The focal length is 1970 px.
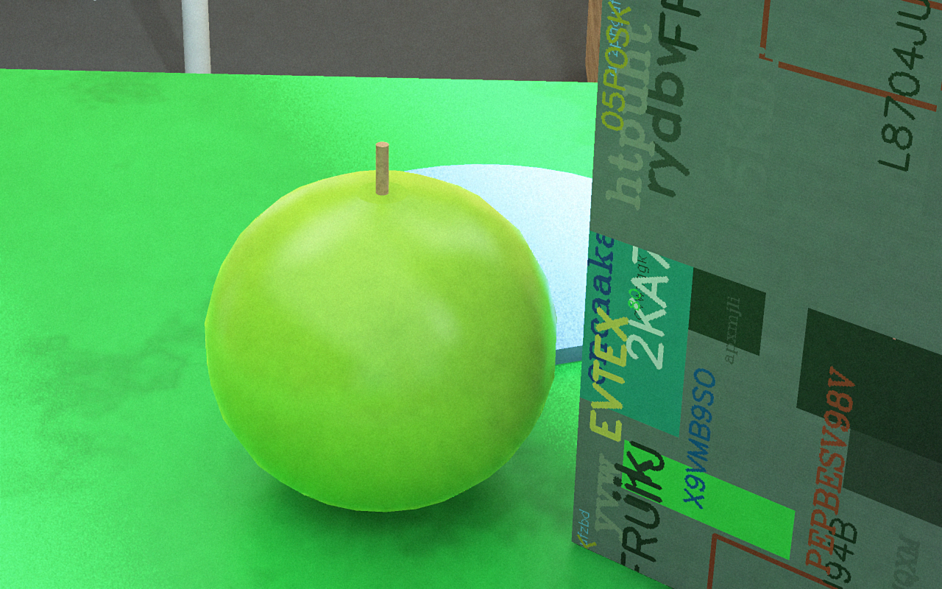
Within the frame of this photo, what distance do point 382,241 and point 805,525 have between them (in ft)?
0.305

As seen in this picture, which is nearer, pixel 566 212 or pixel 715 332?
pixel 715 332

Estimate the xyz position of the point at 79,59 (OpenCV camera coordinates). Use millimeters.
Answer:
(-453, -272, 2278)

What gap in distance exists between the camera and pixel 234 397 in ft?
1.236

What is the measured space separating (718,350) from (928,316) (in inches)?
1.69

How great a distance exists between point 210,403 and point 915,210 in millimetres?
180

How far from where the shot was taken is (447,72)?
2.268 metres

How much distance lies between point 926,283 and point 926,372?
0.016m

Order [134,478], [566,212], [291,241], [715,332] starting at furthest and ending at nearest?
[566,212], [134,478], [291,241], [715,332]

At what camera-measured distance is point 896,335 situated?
1.064ft

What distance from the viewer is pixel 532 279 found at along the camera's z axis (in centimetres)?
38.2

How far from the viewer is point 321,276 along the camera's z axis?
14.36 inches

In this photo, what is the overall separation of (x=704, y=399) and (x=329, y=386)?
0.225ft

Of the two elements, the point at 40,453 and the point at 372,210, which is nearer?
the point at 372,210

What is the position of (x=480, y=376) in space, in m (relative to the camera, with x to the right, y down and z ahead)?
(0.002, 0.015, 0.367)

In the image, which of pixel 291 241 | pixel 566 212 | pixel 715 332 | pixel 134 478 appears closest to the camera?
pixel 715 332

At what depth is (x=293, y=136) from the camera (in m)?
0.563

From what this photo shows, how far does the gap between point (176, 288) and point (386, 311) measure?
5.22 inches

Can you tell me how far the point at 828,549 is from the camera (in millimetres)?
350

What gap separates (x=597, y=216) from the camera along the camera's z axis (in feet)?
1.165

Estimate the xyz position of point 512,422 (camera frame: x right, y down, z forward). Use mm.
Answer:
(8, 24, 377)

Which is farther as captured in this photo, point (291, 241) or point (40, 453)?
point (40, 453)

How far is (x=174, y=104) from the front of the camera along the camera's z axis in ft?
1.909
